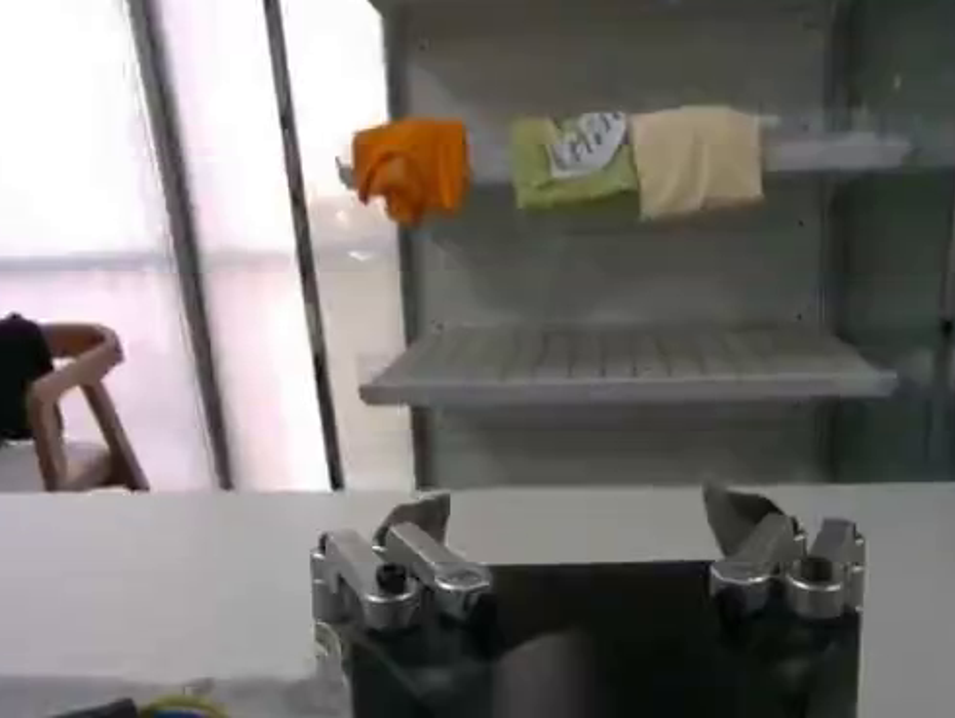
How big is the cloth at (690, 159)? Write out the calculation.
Physical size ≈ 18.7 cm
Endpoints: (638, 167), (760, 150)
Size in the image = √((760 − 638)² + (167 − 150)²) = 123 px
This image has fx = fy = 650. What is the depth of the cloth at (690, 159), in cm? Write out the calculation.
Depth = focal length × physical size ÷ size in the image = 650 × 18.7 ÷ 123 = 98.8 cm
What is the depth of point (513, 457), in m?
1.509
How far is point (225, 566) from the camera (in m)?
0.457
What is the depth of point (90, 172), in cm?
172.2
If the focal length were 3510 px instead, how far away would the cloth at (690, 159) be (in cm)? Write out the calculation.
Depth = focal length × physical size ÷ size in the image = 3510 × 18.7 ÷ 123 = 533.6 cm
